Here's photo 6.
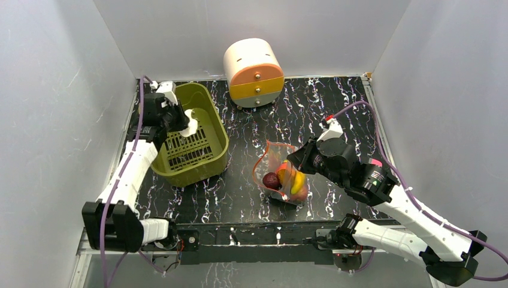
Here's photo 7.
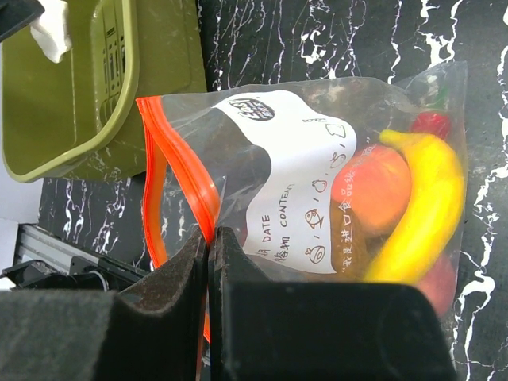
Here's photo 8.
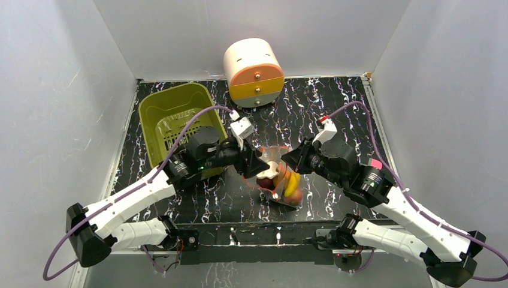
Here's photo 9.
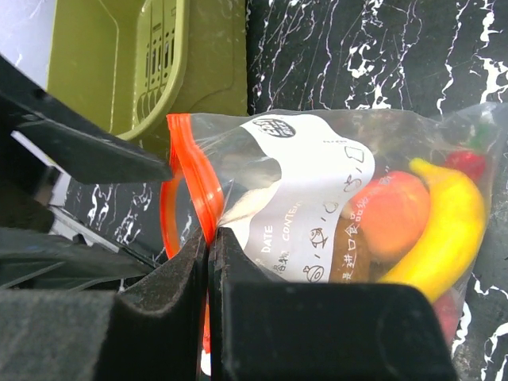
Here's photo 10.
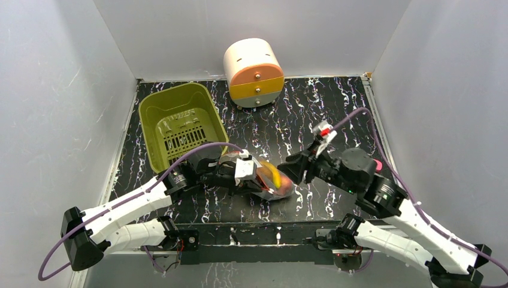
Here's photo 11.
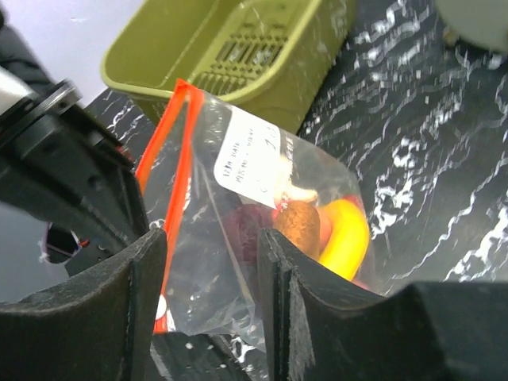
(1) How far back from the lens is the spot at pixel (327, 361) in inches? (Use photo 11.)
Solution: 2.5 inches.
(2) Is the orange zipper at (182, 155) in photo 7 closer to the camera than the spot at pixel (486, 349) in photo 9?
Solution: Yes.
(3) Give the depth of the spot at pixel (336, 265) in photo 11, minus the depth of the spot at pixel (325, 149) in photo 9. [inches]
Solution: 4.5 inches.
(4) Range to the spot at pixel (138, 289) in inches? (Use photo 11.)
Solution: 3.9 inches.
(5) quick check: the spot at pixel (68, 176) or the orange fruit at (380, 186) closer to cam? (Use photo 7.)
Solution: The orange fruit at (380, 186).
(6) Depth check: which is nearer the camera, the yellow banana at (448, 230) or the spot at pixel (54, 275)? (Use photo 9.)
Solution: The spot at pixel (54, 275).
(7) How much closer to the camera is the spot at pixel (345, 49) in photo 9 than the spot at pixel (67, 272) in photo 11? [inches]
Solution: 4.2 inches.
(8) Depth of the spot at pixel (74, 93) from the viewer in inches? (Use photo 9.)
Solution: 19.9 inches.
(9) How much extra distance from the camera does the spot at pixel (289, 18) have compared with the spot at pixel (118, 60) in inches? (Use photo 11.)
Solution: 5.0 inches.
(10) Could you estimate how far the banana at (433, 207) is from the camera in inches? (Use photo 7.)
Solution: 10.0 inches.
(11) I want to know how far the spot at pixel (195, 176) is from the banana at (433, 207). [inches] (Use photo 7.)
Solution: 7.7 inches.
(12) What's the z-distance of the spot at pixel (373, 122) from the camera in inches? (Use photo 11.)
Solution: 19.2 inches.
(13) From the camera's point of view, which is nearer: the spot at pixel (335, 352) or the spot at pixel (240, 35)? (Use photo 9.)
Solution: The spot at pixel (335, 352).
